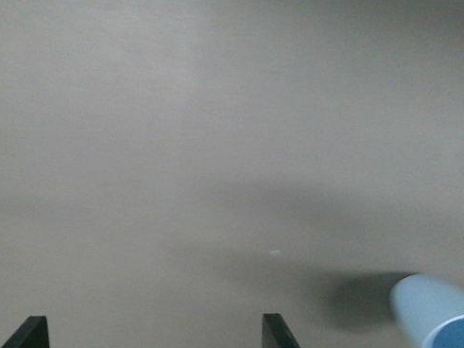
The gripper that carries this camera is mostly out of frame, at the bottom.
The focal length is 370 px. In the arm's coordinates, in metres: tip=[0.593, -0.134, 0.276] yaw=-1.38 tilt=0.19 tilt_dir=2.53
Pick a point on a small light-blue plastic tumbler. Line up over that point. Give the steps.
Small light-blue plastic tumbler: at (438, 314)
Going straight down, the gripper lands at: (204, 199)
Offset right in the picture ≈ 0.227 m
Offset up in the picture ≈ -0.088 m
Picture right, in the arm's axes = (cos(yaw), sin(yaw)) = (cos(-1.38), sin(-1.38)) = (0.190, -0.982)
Picture up, in the arm's axes = (-sin(yaw), cos(yaw)) = (0.982, 0.190)
Move = offset right * picture right + offset up * picture up = 0.227 * (0.190, -0.982) + (-0.088) * (0.982, 0.190) = (-0.043, -0.240) m
Target = tip + move = (0.593, -0.134) + (-0.043, -0.240) = (0.550, -0.374) m
Length of the move = sqrt((-0.043)^2 + (-0.240)^2) = 0.244 m
Already lined up (within 0.02 m)? 0.244 >= 0.02, so no
